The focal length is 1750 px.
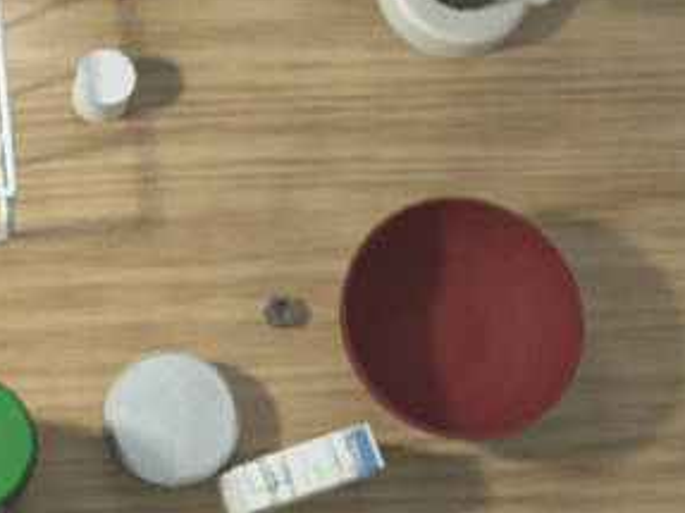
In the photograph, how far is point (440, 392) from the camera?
3.827ft

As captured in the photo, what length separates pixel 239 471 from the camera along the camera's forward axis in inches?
41.75

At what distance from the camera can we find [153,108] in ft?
3.859

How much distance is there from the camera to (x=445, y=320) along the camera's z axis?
1181 millimetres

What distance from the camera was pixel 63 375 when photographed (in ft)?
3.674

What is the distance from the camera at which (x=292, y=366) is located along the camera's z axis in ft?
3.789

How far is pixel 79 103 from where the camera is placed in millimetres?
1148
